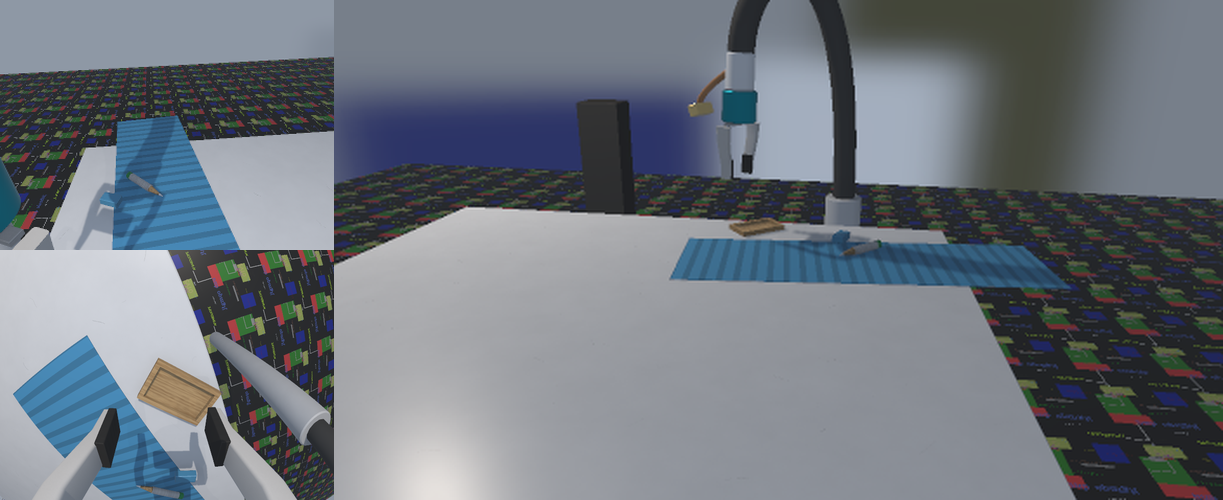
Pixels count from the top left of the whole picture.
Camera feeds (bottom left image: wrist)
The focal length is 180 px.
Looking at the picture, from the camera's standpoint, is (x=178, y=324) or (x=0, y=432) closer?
(x=178, y=324)

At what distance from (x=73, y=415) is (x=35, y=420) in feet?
0.348

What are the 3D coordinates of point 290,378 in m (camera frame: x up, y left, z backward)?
(-0.027, -0.993, -1.228)

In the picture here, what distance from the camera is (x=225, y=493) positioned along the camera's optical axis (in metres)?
0.375

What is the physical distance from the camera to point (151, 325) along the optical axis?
228mm

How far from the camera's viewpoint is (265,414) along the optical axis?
135.4cm

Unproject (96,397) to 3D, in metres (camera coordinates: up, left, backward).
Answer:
(-0.035, 0.110, -0.268)

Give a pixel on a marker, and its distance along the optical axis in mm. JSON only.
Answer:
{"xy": [163, 492], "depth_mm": 346}

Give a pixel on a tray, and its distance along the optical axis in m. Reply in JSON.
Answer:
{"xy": [178, 392], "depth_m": 0.262}

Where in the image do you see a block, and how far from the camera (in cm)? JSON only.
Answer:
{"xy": [185, 476], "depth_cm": 31.7}

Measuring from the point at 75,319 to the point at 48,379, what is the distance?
11.4 cm

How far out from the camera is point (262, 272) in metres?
0.947

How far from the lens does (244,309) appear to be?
1048mm

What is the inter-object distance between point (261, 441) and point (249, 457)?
1.719 meters

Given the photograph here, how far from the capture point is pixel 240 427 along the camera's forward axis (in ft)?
4.592

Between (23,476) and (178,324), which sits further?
(23,476)

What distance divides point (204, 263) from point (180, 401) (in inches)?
39.75

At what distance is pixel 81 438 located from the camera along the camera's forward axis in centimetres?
30.3

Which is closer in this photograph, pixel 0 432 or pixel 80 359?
pixel 80 359

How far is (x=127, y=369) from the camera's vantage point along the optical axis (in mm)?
251
